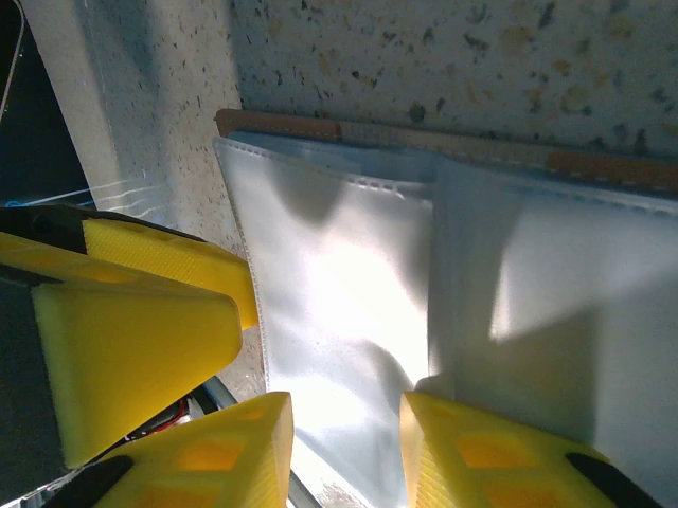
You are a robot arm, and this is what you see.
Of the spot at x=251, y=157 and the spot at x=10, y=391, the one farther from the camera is the spot at x=251, y=157.
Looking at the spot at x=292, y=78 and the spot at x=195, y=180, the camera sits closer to the spot at x=292, y=78.
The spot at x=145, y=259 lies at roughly 130 mm from the camera.
